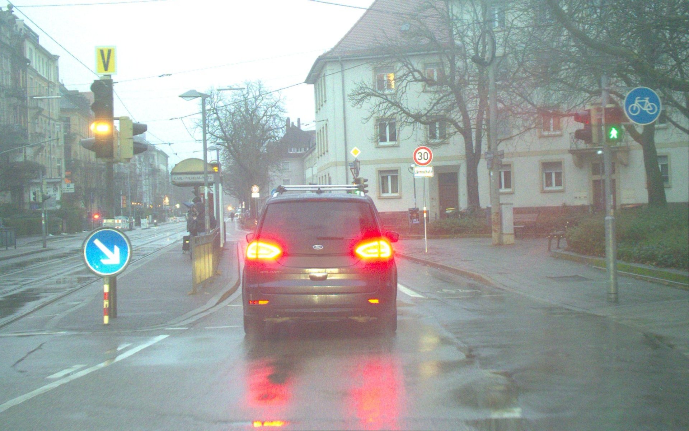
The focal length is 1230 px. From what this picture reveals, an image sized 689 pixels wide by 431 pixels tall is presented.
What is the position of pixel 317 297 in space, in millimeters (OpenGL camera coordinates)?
(-268, -945, -13554)

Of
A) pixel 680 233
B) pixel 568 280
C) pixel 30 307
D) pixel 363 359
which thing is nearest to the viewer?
pixel 363 359

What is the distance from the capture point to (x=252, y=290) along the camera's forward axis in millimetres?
13608

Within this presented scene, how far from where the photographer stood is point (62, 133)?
628 inches

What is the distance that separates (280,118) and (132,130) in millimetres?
2039

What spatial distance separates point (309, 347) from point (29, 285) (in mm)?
4364

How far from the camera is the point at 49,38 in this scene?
16782 millimetres

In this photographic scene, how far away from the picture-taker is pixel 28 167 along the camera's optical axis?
52.0 ft

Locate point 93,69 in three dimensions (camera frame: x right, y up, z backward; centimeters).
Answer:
(-343, 195, -1697)

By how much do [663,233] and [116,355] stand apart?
692 inches

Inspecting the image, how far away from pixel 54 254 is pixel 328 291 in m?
4.32

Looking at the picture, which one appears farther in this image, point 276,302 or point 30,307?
point 30,307

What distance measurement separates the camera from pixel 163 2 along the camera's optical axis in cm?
1681

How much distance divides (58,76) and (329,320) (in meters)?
5.69

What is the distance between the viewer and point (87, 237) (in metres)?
16.0

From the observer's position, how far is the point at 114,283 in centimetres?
1601

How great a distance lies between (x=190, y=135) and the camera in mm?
16315

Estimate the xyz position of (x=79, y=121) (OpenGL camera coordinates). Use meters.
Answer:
(-3.41, 1.15, -15.96)

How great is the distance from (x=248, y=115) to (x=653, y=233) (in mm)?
14191

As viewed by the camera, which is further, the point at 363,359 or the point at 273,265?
the point at 273,265

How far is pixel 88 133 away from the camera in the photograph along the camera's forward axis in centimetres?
1604

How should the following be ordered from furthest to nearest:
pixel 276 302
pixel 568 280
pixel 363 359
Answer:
pixel 568 280
pixel 276 302
pixel 363 359

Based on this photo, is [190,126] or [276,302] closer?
[276,302]
